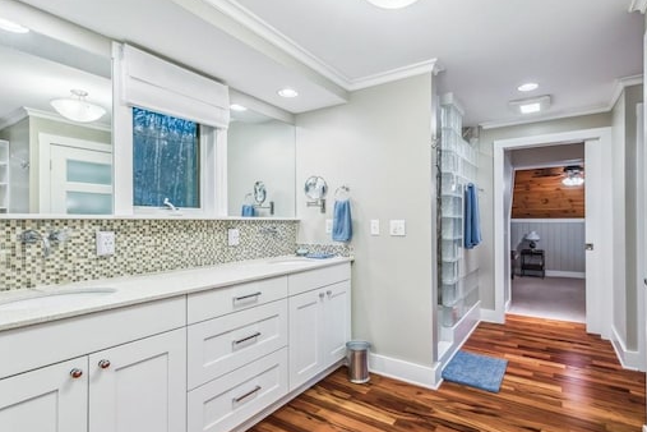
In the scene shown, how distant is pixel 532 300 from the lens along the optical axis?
473 cm

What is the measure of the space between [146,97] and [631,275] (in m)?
3.81

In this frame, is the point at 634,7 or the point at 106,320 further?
the point at 634,7

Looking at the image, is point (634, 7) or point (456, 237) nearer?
point (634, 7)

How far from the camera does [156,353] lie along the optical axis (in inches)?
57.0

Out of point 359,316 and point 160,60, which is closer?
point 160,60

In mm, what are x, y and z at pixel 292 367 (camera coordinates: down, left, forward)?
(975, 189, 2148)

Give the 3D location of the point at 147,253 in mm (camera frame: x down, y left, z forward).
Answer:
(225, 1022, 2039)

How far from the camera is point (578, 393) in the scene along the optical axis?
218 centimetres

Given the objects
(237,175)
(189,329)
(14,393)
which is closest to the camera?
(14,393)

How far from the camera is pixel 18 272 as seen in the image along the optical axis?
156 centimetres

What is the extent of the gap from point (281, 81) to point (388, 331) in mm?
2012

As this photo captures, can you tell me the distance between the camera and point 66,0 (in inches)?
63.7

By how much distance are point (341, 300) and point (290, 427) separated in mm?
949

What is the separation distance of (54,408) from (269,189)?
1986 millimetres

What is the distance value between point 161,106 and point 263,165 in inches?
36.4

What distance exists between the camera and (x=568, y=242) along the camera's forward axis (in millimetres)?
6755

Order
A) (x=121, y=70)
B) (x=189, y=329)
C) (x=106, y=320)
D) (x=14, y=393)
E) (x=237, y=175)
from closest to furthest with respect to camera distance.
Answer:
(x=14, y=393) → (x=106, y=320) → (x=189, y=329) → (x=121, y=70) → (x=237, y=175)

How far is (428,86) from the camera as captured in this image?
239cm

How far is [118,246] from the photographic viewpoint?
1906 mm

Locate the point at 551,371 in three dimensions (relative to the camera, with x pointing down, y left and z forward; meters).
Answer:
(1.23, -1.82, 2.51)

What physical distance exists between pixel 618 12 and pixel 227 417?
2977mm

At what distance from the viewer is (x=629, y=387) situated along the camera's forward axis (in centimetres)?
222
